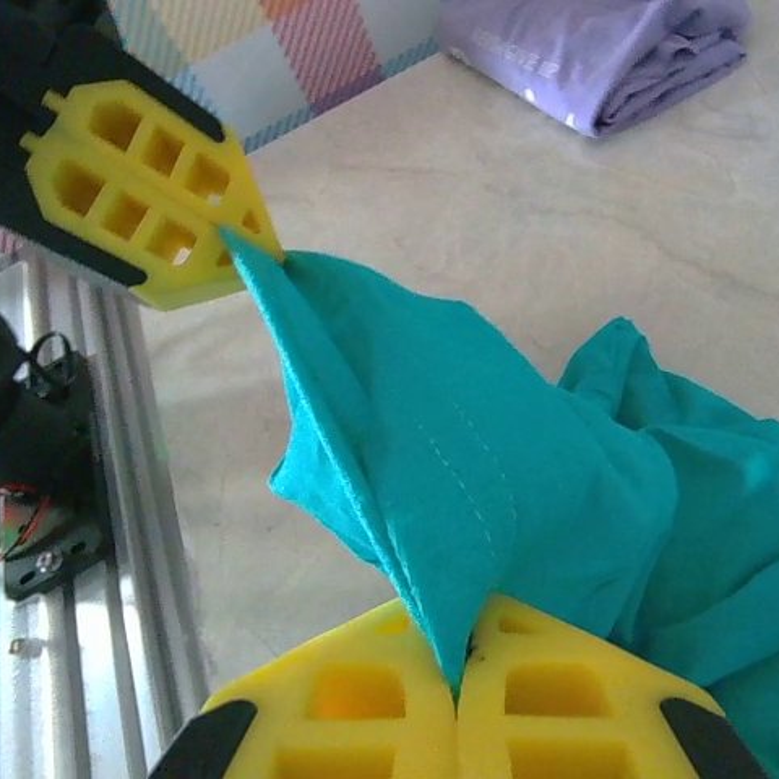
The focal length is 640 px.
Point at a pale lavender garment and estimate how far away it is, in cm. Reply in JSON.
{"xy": [602, 64], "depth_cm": 46.5}
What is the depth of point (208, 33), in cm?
58.6
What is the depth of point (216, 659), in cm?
33.3
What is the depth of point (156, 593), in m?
0.368
